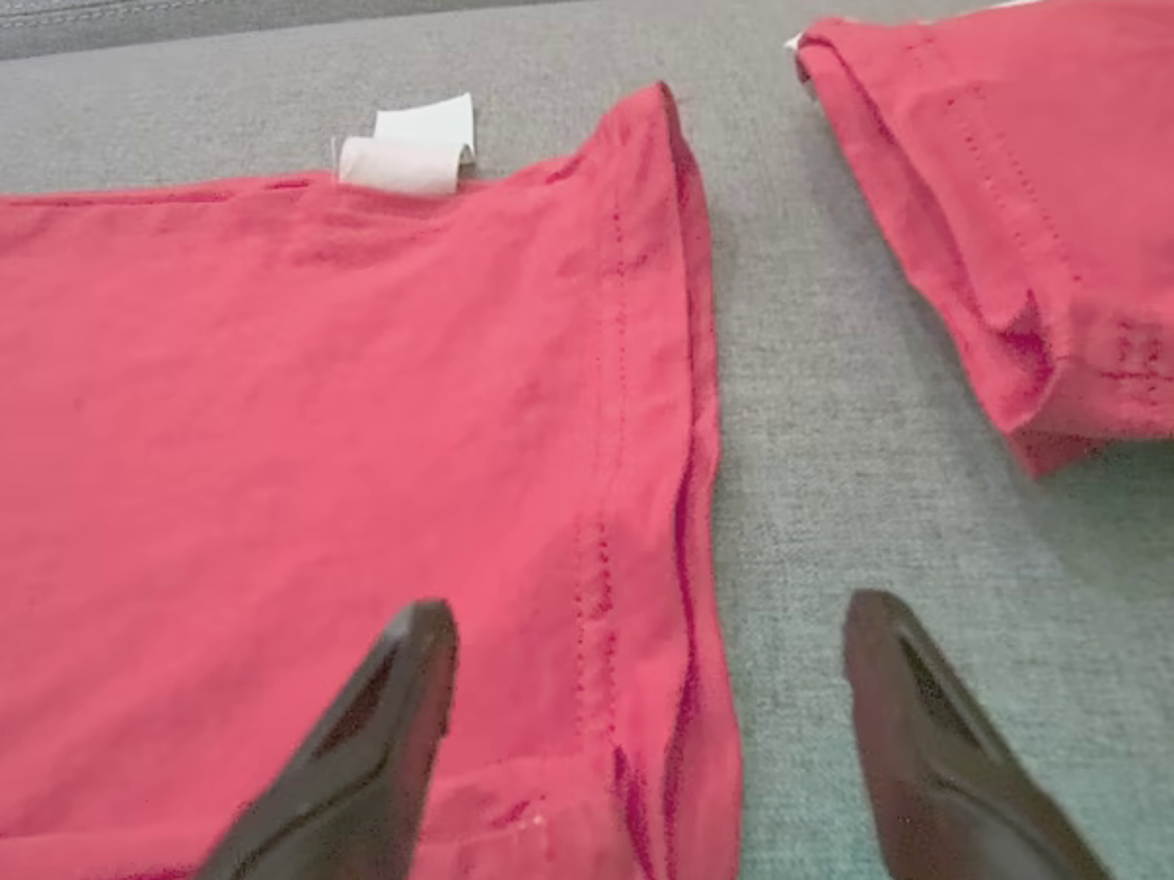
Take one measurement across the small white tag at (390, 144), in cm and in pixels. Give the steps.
Physical span ~ 2.9 cm
Opposite edges: (343, 144), (472, 144)
Span in pixels = 472 - 343 = 129 px
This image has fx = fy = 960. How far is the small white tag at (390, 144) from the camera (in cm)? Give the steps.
Distance = focal length * physical span / span in pixels = 960 * 2.9 / 129 = 21.6 cm
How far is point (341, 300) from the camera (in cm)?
19.6
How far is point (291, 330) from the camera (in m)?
0.191
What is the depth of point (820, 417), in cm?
17.1
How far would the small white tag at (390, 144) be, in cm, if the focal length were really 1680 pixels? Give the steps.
Distance = focal length * physical span / span in pixels = 1680 * 2.9 / 129 = 37.8 cm
